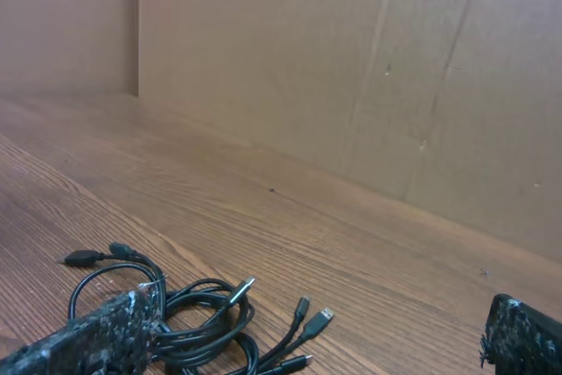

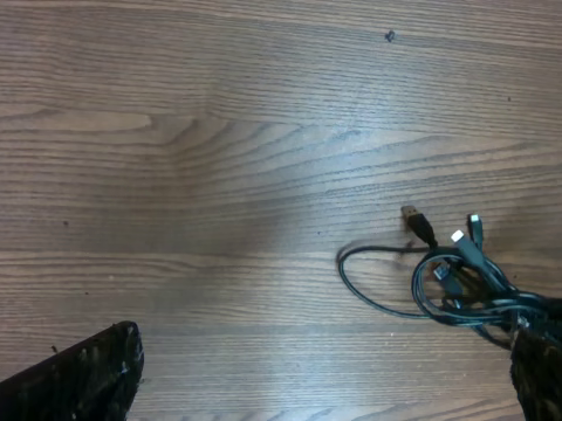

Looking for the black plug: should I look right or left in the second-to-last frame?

Left.

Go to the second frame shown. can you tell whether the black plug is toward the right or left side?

Right.

